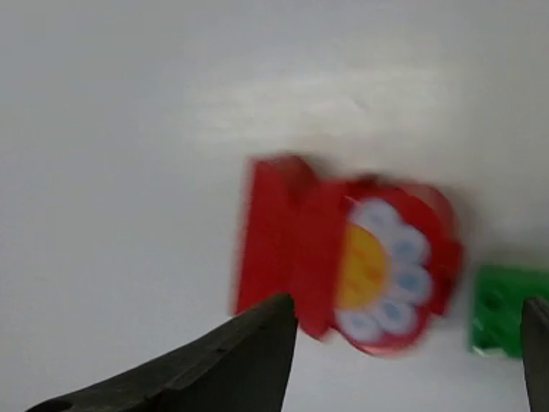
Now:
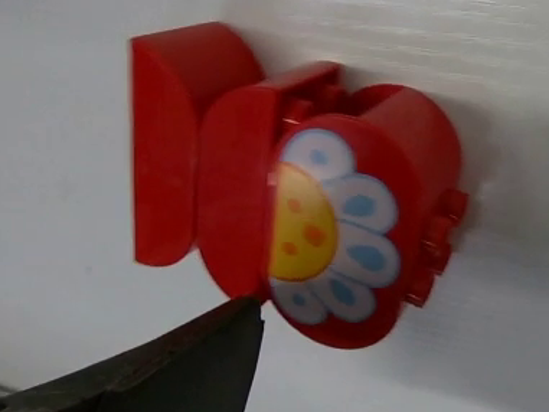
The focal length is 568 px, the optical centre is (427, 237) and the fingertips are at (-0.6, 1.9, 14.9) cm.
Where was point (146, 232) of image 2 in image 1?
[248, 293]
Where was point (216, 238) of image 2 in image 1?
[301, 290]
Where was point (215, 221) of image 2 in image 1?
[300, 276]
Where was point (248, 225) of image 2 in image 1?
[323, 275]
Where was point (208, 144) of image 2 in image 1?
[297, 223]
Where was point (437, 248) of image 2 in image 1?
[451, 274]
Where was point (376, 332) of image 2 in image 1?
[414, 338]
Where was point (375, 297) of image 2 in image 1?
[414, 311]
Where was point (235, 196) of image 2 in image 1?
[315, 256]
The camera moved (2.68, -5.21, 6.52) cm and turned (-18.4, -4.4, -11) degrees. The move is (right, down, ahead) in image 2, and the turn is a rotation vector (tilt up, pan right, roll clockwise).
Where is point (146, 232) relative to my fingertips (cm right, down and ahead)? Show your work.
Same point in image 1: (248, 293)
Lens distortion: small
Corrected for the turn = (248, 293) rotated by (18.4, 4.4, 11) degrees = (301, 78)
Parallax in x = 301 - 146 = 155 px
Pixels from centre = 301 - 427 = -126 px
Depth = (focal length * move right - pixels from centre * move ahead) / parallax = (568 * 2.68 - (-126) * 6.52) / 155 = (1522.24 - (-821.52)) / 155 = 2343.76 / 155 = 15.1 cm
Right of the camera = (x - centre x) * depth / focal length = (146 - 427) * 15.1 / 568 = -7.5 cm
Down from the camera = (y - centre y) * depth / focal length = (232 - 237) * 15.1 / 568 = -0.1 cm
Offset = (right, down, depth) - fingertips = (-7.5, -0.1, 15.1) - (-0.6, 1.9, 14.9) = (-6.9, -2.0, 0.2) cm
If I closed now, would that point be between the fingertips? no
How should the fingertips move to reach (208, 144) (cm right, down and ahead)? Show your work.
Same point in image 1: (297, 223)
Lens distortion: small
Corrected for the turn = (297, 223) rotated by (18.4, 4.4, 11) degrees = (359, 13)
Parallax in x = 359 - 208 = 151 px
Pixels from centre = 359 - 427 = -68 px
Depth = (focal length * move right - pixels from centre * move ahead) / parallax = (568 * 2.68 - (-68) * 6.52) / 151 = (1522.24 - (-443.36)) / 151 = 1965.6 / 151 = 13.0 cm
Right of the camera = (x - centre x) * depth / focal length = (208 - 427) * 13.0 / 568 = -5.0 cm
Down from the camera = (y - centre y) * depth / focal length = (144 - 237) * 13.0 / 568 = -2.1 cm
Offset = (right, down, depth) - fingertips = (-5.0, -2.1, 13.0) - (-0.6, 1.9, 14.9) = (-4.4, -4.0, -1.9) cm
If I closed now, would that point be between the fingertips? no
